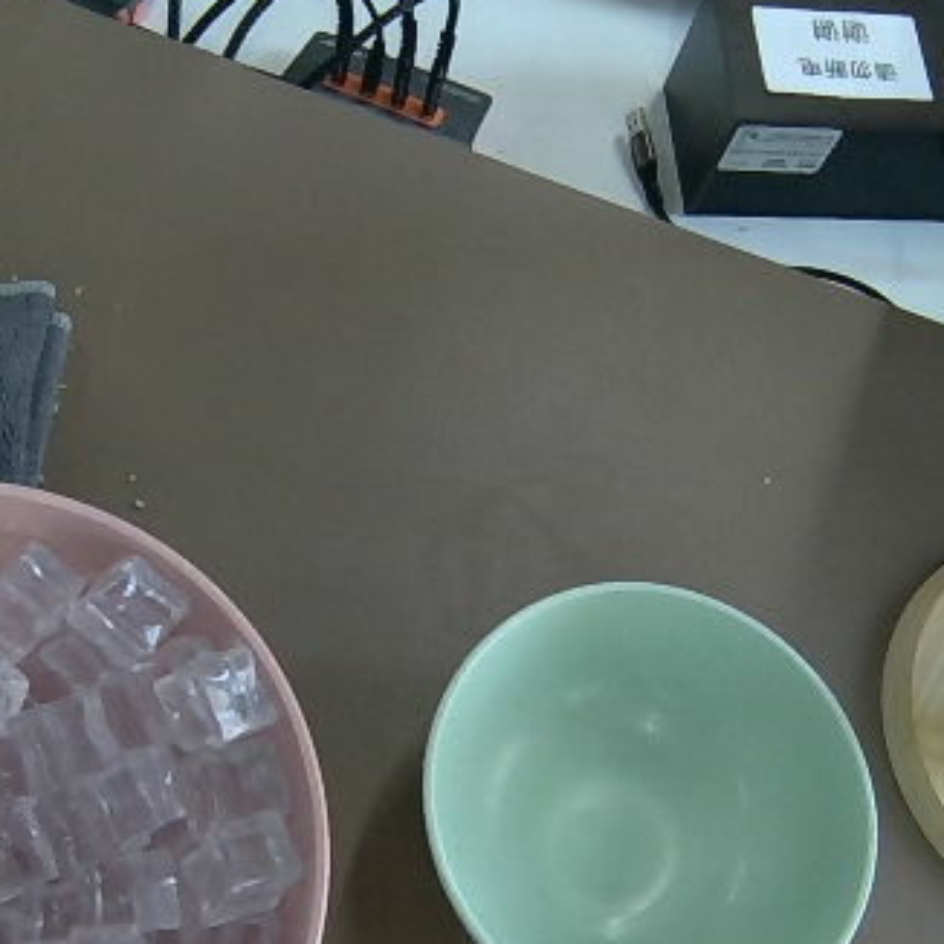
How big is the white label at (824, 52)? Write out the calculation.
True size ≈ 7.9 cm
Edges: (760, 49), (922, 59)
Apparent size = √((922 − 760)² + (59 − 49)²) = 162 px
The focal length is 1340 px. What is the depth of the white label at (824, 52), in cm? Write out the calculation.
Distance from the camera = focal length × true size ÷ apparent size = 1340 × 7.9 ÷ 162 = 65.3 cm
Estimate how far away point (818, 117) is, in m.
0.603
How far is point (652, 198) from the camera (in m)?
0.659
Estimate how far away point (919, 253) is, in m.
0.668
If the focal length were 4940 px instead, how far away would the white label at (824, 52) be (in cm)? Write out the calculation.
Distance from the camera = focal length × true size ÷ apparent size = 4940 × 7.9 ÷ 162 = 240.9 cm
